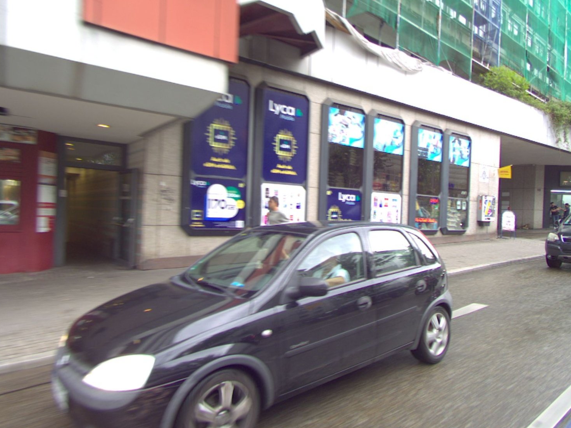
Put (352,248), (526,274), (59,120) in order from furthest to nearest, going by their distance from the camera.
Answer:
1. (526,274)
2. (59,120)
3. (352,248)

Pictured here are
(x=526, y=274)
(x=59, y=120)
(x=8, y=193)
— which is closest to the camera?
(x=59, y=120)

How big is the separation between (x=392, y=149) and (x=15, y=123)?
1016 cm

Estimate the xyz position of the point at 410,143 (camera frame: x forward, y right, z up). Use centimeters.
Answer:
(1332, 434, 236)

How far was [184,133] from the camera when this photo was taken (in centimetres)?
880

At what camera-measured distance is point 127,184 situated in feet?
29.1

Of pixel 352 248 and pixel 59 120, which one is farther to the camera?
pixel 59 120

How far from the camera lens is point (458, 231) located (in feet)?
49.7

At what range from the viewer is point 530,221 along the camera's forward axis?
26108mm

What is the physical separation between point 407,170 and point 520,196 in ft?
59.0

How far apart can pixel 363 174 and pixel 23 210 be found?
8781mm

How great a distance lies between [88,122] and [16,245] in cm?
287

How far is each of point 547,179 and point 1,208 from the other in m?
29.5

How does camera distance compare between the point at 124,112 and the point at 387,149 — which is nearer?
the point at 124,112

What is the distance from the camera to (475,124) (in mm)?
15547

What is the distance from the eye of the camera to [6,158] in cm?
762

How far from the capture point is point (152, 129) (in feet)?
25.1

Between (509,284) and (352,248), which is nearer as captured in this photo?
(352,248)

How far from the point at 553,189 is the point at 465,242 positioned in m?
15.9

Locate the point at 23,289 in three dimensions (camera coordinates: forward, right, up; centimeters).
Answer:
(635, -432, -120)

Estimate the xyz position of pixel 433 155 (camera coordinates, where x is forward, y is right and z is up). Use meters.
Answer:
(13.86, 5.37, 2.05)

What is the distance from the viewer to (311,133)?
11.0 metres

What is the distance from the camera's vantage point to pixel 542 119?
18183 mm
